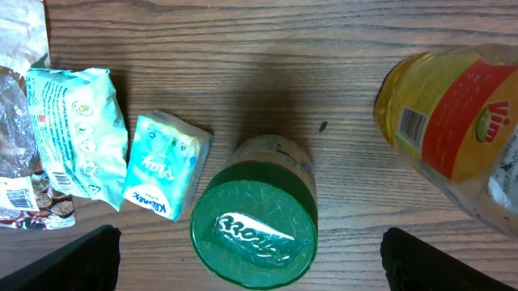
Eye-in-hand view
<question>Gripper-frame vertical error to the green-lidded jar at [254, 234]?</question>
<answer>Down by 2.1 cm.</answer>
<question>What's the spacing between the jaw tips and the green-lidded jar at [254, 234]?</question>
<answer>3.4 cm.</answer>
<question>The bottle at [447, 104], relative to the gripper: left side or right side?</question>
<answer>Right.</answer>
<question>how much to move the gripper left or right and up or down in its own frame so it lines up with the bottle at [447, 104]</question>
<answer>Right by 7.4 cm, up by 4.3 cm.</answer>
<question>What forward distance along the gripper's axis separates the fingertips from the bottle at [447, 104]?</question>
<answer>2.7 cm.</answer>
